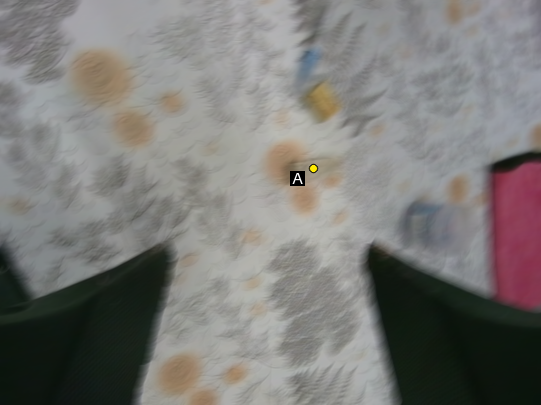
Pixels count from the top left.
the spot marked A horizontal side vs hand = Right
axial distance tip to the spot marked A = 6.2 inches
